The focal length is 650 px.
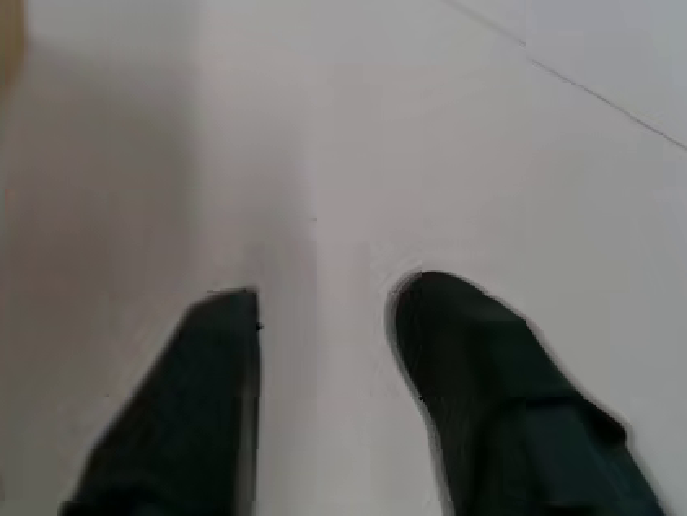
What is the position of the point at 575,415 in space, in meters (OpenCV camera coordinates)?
(0.023, 0.016, 0.066)

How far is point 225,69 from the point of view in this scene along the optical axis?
203 mm

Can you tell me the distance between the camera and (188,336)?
0.243 ft

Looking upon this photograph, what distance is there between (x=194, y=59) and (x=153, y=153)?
0.138 ft

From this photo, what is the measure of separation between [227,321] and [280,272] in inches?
3.59

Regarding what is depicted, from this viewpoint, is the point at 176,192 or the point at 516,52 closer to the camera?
the point at 176,192

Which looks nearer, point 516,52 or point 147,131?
point 147,131

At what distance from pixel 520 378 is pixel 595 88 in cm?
21.7

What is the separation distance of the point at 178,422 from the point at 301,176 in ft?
0.441

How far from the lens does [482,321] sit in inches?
3.09

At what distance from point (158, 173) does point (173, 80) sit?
0.037m

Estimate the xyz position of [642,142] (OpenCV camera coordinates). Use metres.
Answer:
(0.113, -0.044, 0.247)

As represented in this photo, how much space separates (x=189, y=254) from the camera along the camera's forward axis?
16.1 centimetres

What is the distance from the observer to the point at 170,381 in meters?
0.066

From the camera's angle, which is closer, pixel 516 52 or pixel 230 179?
pixel 230 179

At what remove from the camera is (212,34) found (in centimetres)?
20.9

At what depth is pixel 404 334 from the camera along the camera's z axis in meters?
0.097

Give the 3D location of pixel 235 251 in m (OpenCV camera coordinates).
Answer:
(-0.029, -0.002, 0.167)

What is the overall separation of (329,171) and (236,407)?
137 mm

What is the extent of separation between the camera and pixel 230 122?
19.1cm

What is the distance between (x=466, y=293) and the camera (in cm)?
8.9
